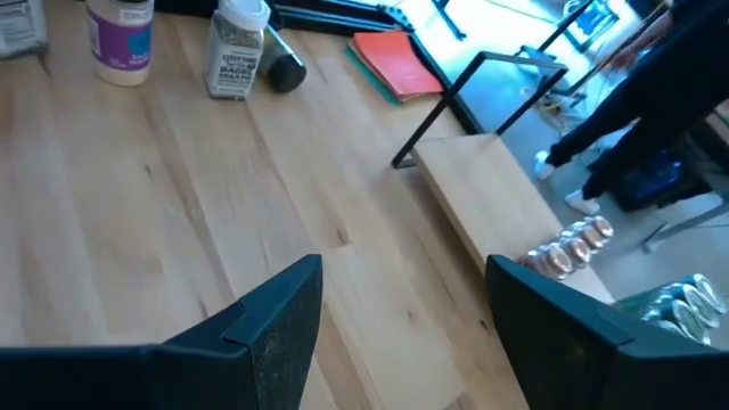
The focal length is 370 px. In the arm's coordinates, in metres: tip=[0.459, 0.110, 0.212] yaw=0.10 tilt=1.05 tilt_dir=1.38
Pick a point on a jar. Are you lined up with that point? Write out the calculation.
Jar: pixel (120, 18)
Spot straight below the gripper: (248, 386)
Offset right in the image ≈ -0.171 m
Offset up in the image ≈ 0.251 m
Image right, in the arm's axes = (cos(yaw), sin(yaw)) = (cos(0.10), sin(0.10)) = (0.995, 0.100)
Image up, in the arm's axes = (-sin(yaw), cos(yaw)) = (-0.100, 0.995)
Move = offset right × image right + offset up × image up = -0.171 × (0.995, 0.100) + 0.251 × (-0.100, 0.995) = (-0.195, 0.233) m
New position = tip + move = (0.459, 0.110) + (-0.195, 0.233) = (0.264, 0.343) m
Length of the move = √((-0.195)² + 0.233²) = 0.304 m
Lined up (within 0.02 m)? 0.304 ≥ 0.02, so no
